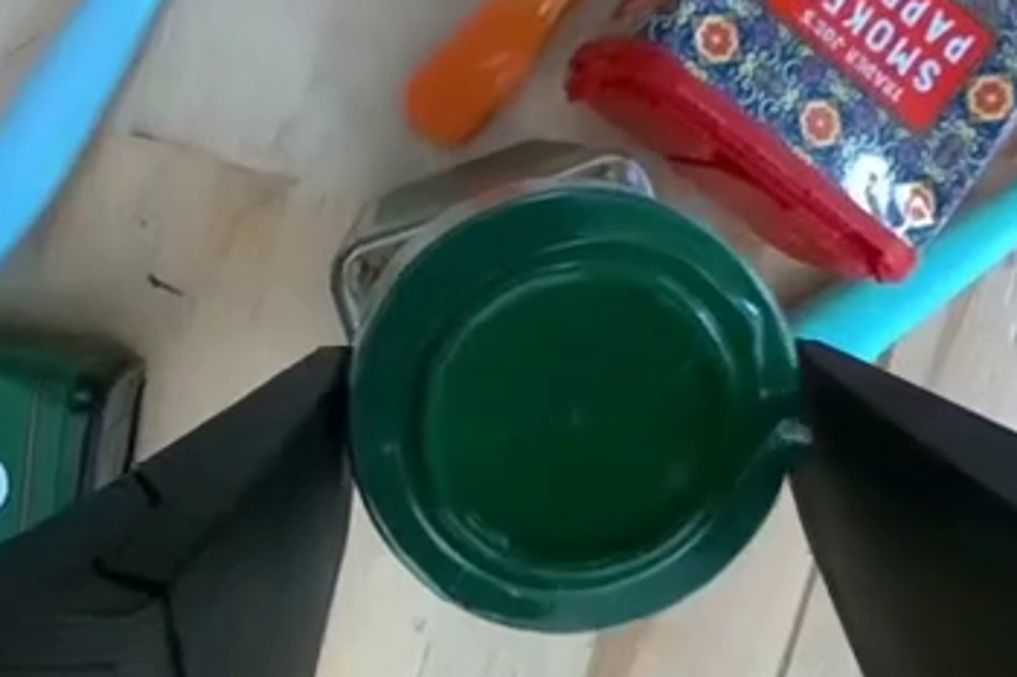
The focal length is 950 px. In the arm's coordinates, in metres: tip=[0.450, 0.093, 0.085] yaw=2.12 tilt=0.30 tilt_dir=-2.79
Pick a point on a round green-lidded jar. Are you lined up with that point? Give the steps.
Round green-lidded jar: at (576, 373)
Spot straight below the gripper: (591, 398)
Gap right in the picture ≈ -0.005 m
Gap up in the picture ≈ 0.007 m
Picture right, in the arm's axes = (cos(yaw), sin(yaw)) = (cos(2.12), sin(2.12)) = (-0.522, 0.853)
Picture up, in the arm's axes = (-sin(yaw), cos(yaw)) = (-0.853, -0.522)
Move = gap right · picture right + gap up · picture up = -0.005 · (-0.522, 0.853) + 0.007 · (-0.853, -0.522) = (-0.003, -0.008) m
New position = tip + move = (0.450, 0.093) + (-0.003, -0.008) = (0.447, 0.085) m
Length of the move = √((-0.003)² + (-0.008)²) = 0.009 m
Lined up (within 0.02 m)? 0.009 < 0.02, so yes
